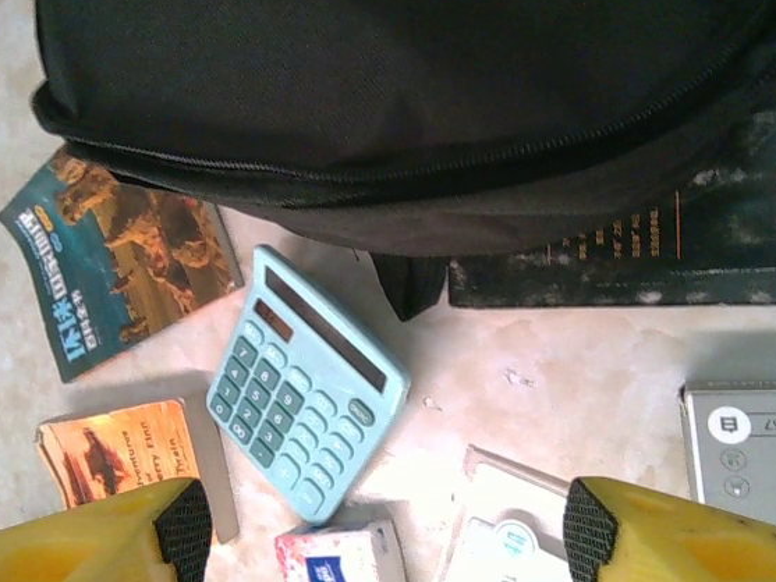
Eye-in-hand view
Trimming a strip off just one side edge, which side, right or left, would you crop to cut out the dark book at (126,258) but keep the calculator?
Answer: left
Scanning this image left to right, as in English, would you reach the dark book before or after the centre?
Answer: before
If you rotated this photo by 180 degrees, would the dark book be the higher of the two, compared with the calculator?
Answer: no
